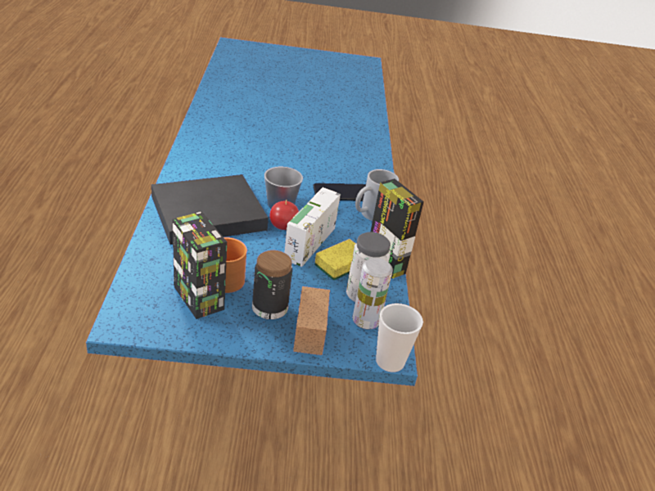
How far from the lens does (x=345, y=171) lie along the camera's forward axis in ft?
5.515

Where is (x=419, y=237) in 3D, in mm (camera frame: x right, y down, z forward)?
(413, -35, 2962)

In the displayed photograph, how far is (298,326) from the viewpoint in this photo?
44.26 inches

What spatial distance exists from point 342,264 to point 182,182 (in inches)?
16.99

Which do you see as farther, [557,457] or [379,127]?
[557,457]

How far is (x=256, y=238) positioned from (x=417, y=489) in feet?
3.247

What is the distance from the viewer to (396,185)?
51.24 inches

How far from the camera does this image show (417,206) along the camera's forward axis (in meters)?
1.265

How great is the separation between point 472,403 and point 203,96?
1319 millimetres

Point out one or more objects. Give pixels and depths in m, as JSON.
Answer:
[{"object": "cup", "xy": [282, 179], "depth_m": 1.522}, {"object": "jar", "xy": [272, 284], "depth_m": 1.160}, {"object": "box", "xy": [311, 226], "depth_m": 1.315}]

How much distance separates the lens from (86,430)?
195.5cm

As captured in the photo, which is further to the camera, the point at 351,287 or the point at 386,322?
the point at 351,287

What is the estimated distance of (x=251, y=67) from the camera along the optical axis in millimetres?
2138

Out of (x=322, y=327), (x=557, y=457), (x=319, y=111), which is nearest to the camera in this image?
(x=322, y=327)

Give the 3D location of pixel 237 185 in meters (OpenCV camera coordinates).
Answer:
(-0.206, -0.137, 1.502)

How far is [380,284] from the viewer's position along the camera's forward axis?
115.8cm

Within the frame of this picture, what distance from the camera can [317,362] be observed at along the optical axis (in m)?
1.146

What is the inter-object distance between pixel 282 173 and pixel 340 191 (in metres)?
0.157
